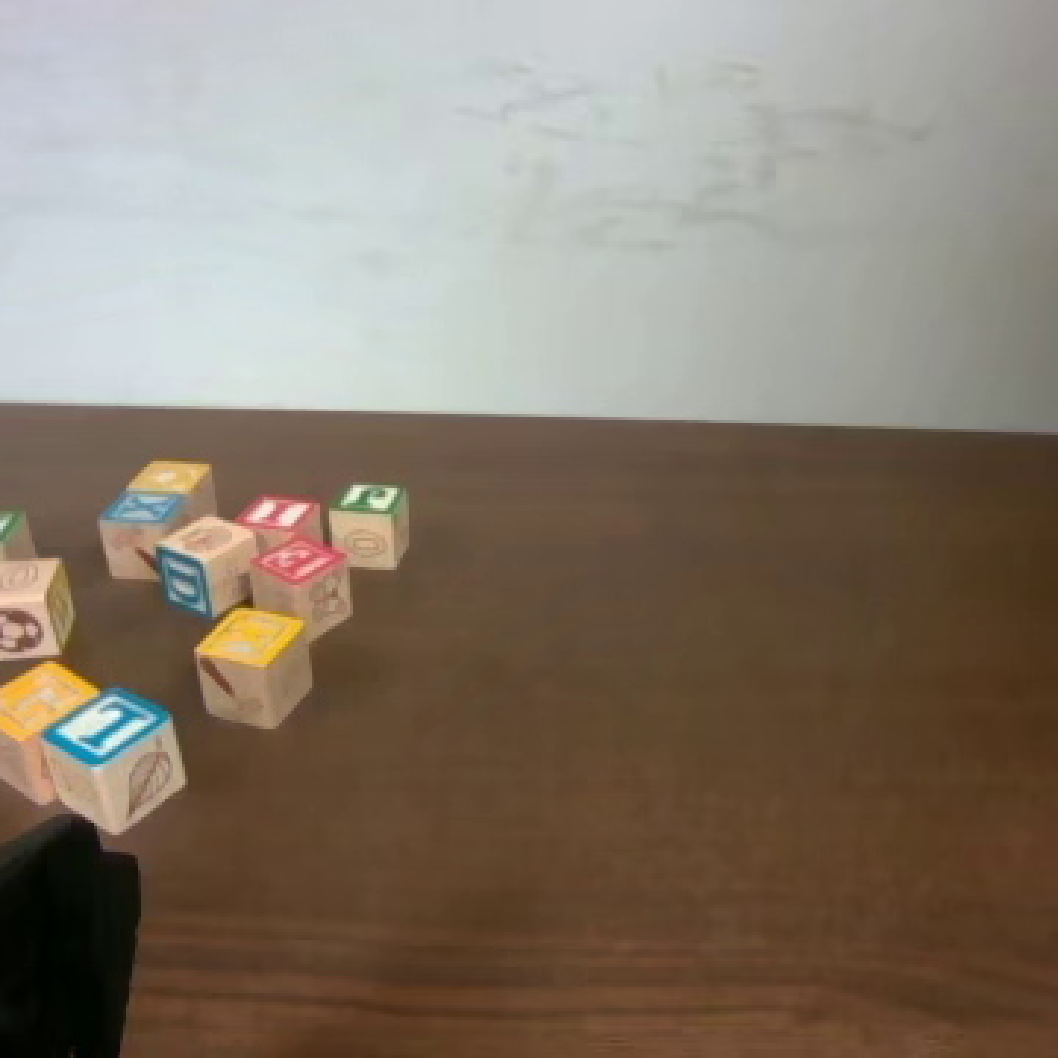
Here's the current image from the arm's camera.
Need depth of the green-faced cube @ x=368, y=515 from the camera.
0.443 m.
Need depth of the blue-faced cube @ x=113, y=759 from the camera.
0.298 m.
Need depth of the red-faced cube @ x=298, y=574 from the camera.
0.396 m.
Determine the physical width of the green-faced cube @ x=368, y=515.
0.035 m.
